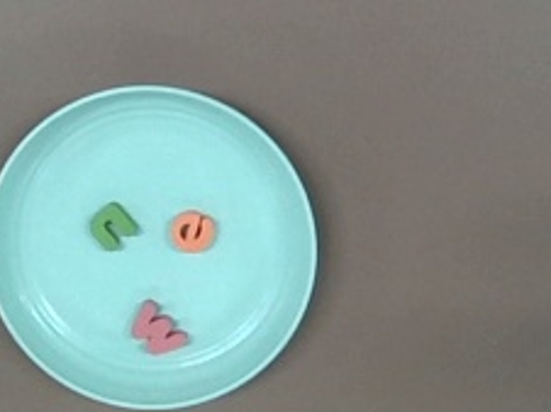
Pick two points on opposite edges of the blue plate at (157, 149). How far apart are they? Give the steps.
Physical size ≈ 19.9 cm
Edge pixels: (149, 86), (149, 408)
Size in the image = 408 - 86 = 322 px
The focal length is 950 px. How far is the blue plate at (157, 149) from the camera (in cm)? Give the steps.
Depth = focal length × physical size / size in the image = 950 × 19.9 / 322 = 58.7 cm
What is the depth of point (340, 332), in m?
0.593
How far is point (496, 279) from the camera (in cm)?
58.4
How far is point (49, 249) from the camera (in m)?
0.585
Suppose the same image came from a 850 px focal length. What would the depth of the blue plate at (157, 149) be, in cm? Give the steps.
Depth = focal length × physical size / size in the image = 850 × 19.9 / 322 = 52.5 cm
